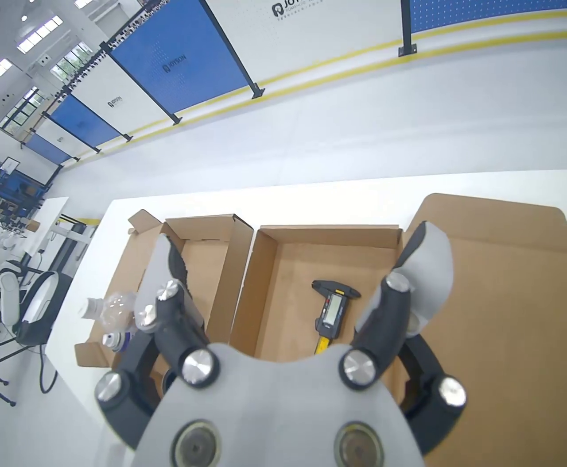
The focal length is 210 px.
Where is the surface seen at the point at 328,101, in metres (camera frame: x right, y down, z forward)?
(0.378, -1.050, 1.770)

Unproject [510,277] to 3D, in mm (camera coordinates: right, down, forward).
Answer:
(236, 55, 205)

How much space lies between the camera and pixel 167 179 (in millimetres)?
2445

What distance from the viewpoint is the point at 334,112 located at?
5.510 feet

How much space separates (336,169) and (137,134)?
12.845 feet

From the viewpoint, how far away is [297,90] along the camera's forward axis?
2.031 m

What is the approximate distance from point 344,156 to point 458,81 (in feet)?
2.874

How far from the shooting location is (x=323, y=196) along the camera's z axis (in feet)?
1.313

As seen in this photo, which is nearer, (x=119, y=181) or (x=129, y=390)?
(x=129, y=390)

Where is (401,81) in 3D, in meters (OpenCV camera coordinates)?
(0.871, -1.069, 1.511)

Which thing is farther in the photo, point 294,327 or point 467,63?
point 467,63

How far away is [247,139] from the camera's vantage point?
205.4 centimetres

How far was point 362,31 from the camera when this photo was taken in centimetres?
160.6

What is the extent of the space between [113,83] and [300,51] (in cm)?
262.8

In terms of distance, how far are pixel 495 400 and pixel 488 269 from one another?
4.83 inches

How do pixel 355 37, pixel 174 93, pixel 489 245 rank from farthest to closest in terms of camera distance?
pixel 174 93 > pixel 355 37 > pixel 489 245

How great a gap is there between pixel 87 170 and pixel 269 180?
487.4cm

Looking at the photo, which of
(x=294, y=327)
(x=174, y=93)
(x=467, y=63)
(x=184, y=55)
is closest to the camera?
(x=294, y=327)

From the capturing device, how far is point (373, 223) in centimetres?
33.8

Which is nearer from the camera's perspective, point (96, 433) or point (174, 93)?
point (96, 433)

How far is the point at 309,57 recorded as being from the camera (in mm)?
1894

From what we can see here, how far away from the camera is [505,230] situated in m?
0.223

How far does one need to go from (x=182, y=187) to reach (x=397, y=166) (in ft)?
6.528
